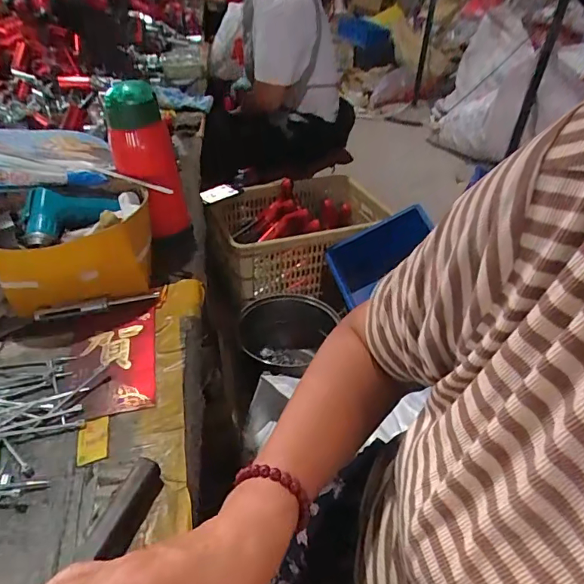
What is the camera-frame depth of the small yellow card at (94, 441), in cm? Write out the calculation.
Edges: (108, 416), (77, 466)
Actual span parallel to the image plane: about 5.0 cm
Apparent span = sqrt((108 - 77)^2 + (466 - 416)^2) = 59 px
Focal length: about 450 px
Depth = focal length * actual span / apparent span = 450 * 5.0 / 59 = 38.1 cm
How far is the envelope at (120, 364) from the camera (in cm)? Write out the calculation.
Edges: (110, 319), (110, 415)
Actual span parallel to the image plane: about 9.7 cm
Apparent span = 415 - 319 = 96 px
Depth = focal length * actual span / apparent span = 450 * 9.7 / 96 = 45.5 cm
